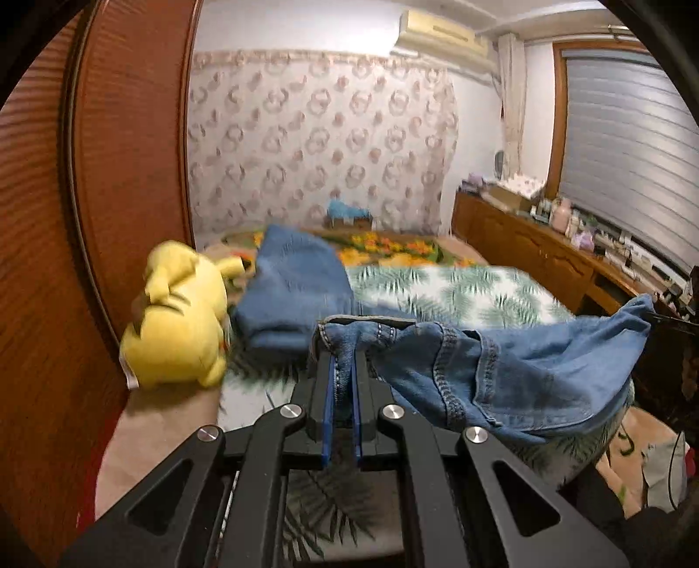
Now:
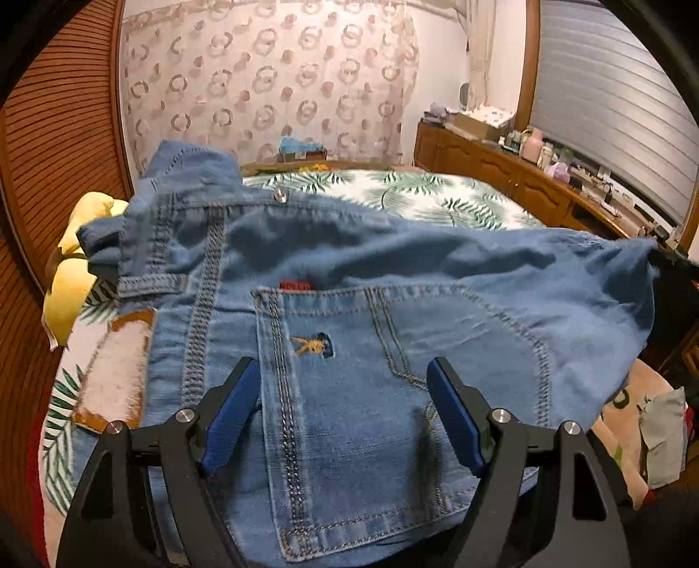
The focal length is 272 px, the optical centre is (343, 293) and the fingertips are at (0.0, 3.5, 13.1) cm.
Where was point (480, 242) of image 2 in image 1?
[526, 342]
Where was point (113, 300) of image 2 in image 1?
[262, 374]
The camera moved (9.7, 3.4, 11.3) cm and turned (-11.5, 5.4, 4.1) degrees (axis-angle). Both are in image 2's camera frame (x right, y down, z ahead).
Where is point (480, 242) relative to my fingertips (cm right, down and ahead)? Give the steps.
Same point in image 1: (526, 342)
Lens distortion: too large to triangulate
Depth by eye ≈ 20.1 cm
Right of the camera ≈ 11.3 cm
Down from the camera ≈ -4.3 cm
From the fingertips = (right, down, depth) - fingertips = (11.3, -4.3, 20.1) - (0.0, 3.5, 13.1) = (11.3, -7.8, 7.0) cm
Between the fingers? no
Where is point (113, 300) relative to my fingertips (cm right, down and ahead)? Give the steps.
Same point in image 1: (262, 374)
Lens distortion: too large to triangulate
Depth by eye ≈ 17.3 cm
Right of the camera ≈ -20.1 cm
Down from the camera ≈ 0.6 cm
From the fingertips = (right, down, depth) - fingertips = (-20.1, 0.6, 17.3) - (0.0, 3.5, 13.1) = (-20.1, -2.9, 4.2) cm
Between the fingers? no
